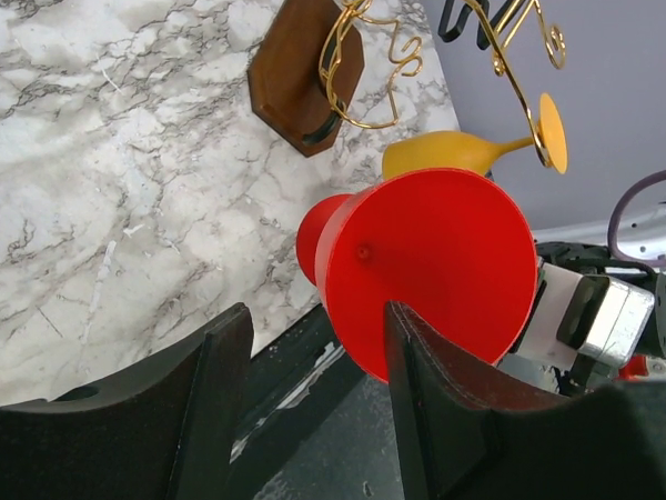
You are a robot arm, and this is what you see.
<question>Estimate the camera's range to the surface at x=190, y=45. Measure in cm.</question>
<answer>44.5 centimetres</answer>
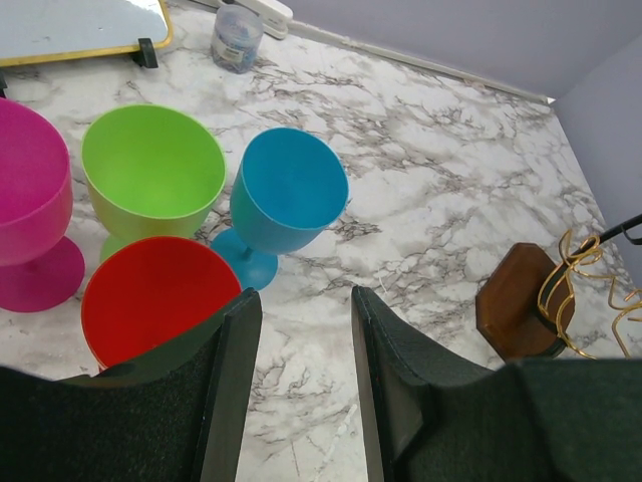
<question>Estimate the camera's range to the surface at x=6, y=267. Measure in cm.</question>
<answer>31.7 centimetres</answer>
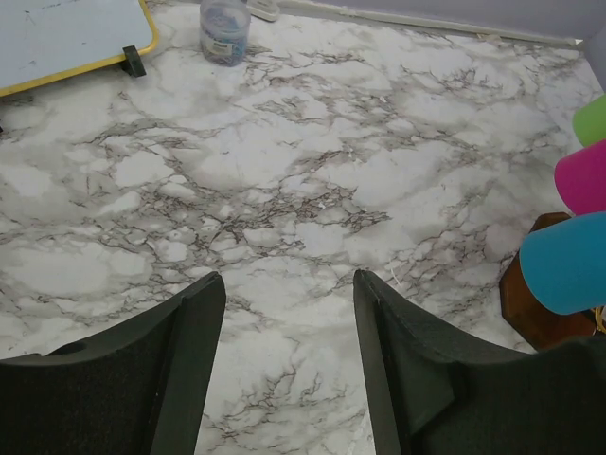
<question>Estimate the camera's range to the surface at x=278, y=81. Measure in cm.</question>
<answer>48.6 centimetres</answer>
